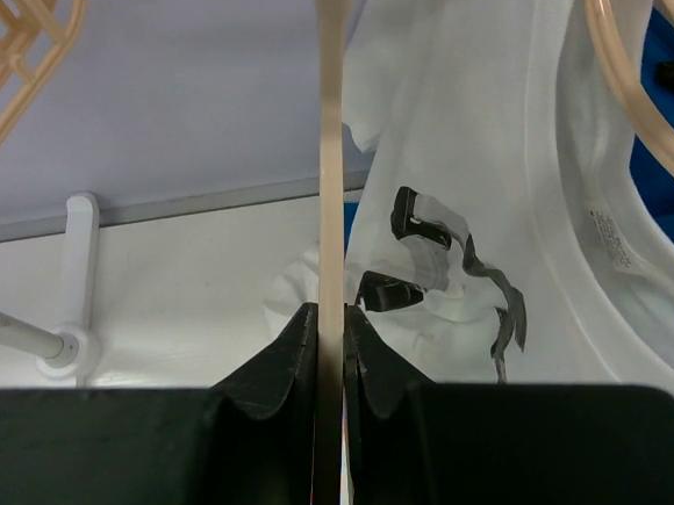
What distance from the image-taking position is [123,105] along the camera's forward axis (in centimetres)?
41.4

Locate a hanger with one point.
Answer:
[330,148]

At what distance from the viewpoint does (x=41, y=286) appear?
0.518 m

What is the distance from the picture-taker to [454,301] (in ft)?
1.359

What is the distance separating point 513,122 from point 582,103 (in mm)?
41

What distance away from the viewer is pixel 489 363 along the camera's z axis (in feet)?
1.261

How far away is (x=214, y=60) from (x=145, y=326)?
0.952 feet

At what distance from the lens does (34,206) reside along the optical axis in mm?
539

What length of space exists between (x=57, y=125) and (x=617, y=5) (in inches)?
17.82

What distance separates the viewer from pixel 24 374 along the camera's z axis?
1.573 feet

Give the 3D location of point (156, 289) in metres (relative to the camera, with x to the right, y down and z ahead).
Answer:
(-0.205, 0.042, 0.515)

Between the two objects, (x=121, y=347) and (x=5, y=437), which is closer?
(x=5, y=437)

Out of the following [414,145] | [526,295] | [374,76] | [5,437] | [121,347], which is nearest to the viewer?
[5,437]

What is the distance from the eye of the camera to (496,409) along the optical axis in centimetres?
3.3

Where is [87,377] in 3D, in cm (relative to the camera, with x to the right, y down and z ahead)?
(-26.3, 13.3, 47.6)

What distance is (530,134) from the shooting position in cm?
20.1

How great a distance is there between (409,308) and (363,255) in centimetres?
7.4

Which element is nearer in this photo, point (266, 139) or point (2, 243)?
point (266, 139)
